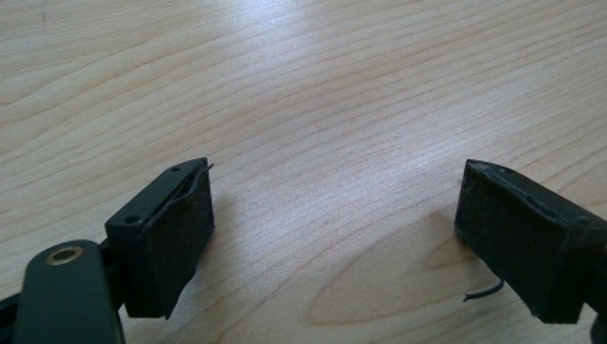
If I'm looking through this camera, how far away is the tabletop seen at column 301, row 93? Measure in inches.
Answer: 5.4
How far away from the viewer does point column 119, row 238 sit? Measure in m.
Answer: 0.062
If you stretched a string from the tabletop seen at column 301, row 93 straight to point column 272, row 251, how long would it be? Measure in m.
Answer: 0.069
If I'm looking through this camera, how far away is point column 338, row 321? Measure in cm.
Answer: 9.6
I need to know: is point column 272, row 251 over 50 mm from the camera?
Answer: yes
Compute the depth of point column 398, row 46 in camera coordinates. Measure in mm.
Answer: 148
